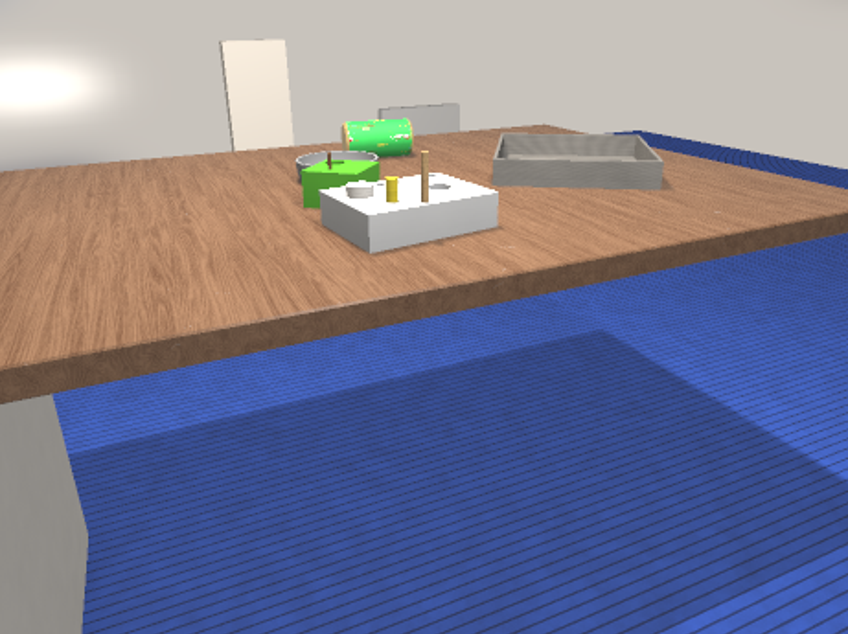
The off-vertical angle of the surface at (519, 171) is 0 deg.
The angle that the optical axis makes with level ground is 25 deg.
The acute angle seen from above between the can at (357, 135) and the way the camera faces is 75 deg.
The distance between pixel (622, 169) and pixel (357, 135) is 45.6 centimeters.
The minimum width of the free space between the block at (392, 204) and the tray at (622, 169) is 12.6 centimeters.
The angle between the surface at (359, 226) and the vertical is 0 deg.
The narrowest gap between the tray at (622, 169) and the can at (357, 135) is 15.4 centimeters.
